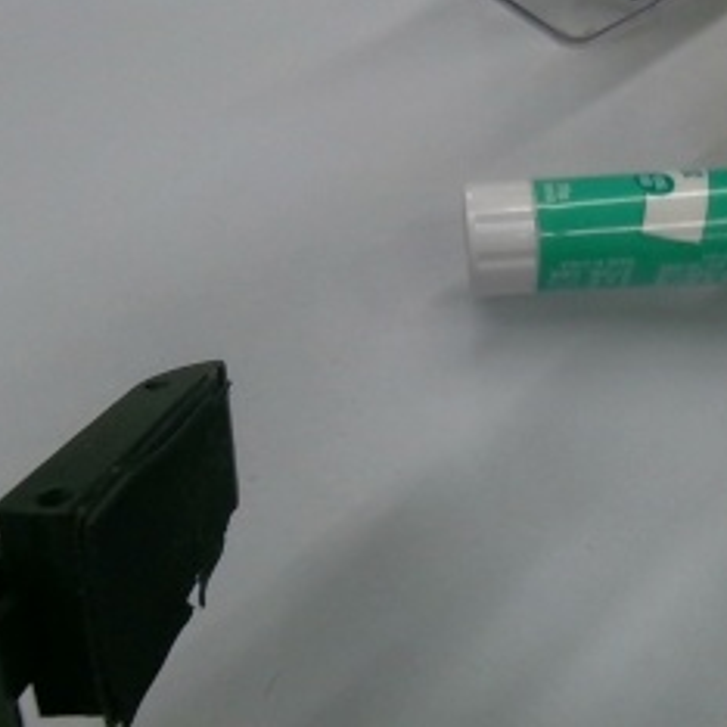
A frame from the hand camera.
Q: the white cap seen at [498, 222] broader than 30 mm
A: No.
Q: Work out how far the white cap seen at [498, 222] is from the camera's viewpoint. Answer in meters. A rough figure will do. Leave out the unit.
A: 0.14
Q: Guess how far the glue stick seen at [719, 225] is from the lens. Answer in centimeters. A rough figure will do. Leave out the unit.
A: 14
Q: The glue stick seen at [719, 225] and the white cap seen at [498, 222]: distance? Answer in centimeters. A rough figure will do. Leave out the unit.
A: 5
